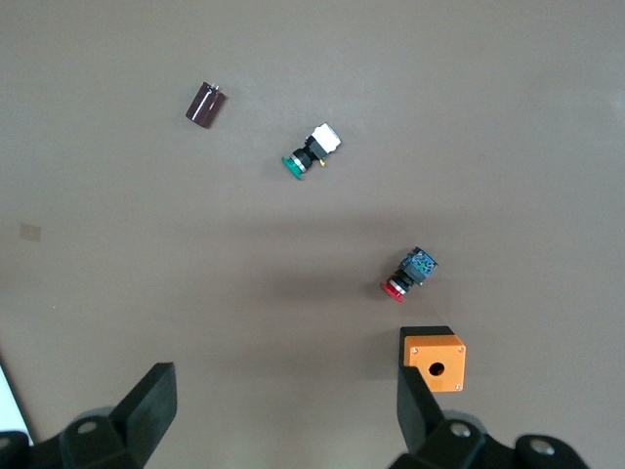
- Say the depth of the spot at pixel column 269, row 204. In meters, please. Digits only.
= 0.537
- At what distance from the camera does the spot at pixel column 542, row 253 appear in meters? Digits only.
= 0.555
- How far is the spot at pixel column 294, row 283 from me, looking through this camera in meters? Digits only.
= 0.562
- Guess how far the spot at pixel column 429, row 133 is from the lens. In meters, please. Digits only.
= 0.518
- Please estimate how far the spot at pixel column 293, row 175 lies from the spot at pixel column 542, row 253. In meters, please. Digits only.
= 0.383
